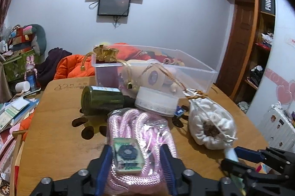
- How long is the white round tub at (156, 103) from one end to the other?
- 0.060 meters
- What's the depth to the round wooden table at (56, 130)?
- 0.164 meters
